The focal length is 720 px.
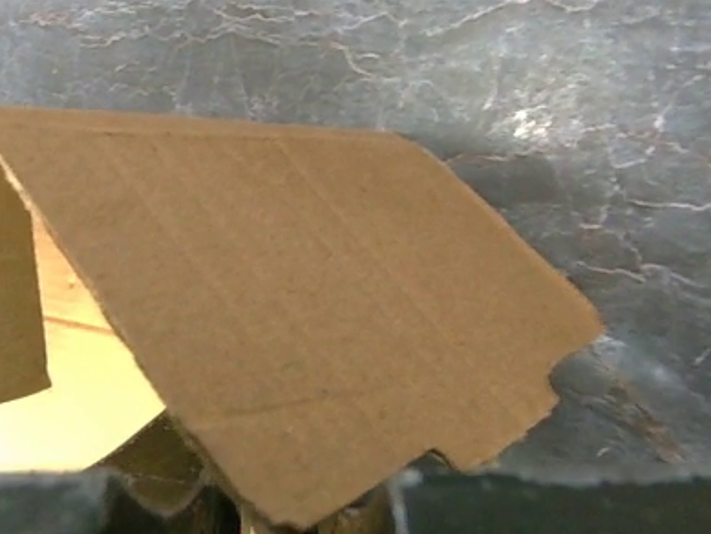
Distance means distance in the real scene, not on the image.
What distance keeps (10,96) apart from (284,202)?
161 millimetres

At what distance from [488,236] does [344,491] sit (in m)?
0.06

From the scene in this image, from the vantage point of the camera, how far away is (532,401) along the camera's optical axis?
91 mm

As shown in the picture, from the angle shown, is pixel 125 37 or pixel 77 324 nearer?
pixel 125 37

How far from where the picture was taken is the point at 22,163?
0.219 feet

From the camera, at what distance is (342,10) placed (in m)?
0.14

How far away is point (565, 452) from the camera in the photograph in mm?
127

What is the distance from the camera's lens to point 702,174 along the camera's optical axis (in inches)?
4.38

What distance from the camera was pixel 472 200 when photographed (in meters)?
0.13

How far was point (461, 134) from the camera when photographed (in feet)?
0.43

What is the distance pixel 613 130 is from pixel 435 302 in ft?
0.15

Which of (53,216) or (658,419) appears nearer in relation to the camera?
(53,216)

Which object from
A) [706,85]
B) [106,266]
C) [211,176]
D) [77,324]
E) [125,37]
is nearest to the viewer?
[106,266]

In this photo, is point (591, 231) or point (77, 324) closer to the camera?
point (591, 231)

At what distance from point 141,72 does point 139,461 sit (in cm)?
12.3

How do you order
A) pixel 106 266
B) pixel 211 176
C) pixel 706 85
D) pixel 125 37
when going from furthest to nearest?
pixel 125 37 → pixel 706 85 → pixel 211 176 → pixel 106 266

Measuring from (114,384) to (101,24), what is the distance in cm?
9.8

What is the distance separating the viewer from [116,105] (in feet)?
0.60

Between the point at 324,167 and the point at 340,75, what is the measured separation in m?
0.05

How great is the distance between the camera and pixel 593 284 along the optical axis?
122mm

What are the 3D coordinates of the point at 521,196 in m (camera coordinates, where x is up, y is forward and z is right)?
(0.012, 0.126, 0.028)

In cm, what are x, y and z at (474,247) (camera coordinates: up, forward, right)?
(0.3, 11.3, 1.8)

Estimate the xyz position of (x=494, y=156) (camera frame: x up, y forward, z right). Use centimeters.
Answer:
(1.9, 12.8, 2.4)
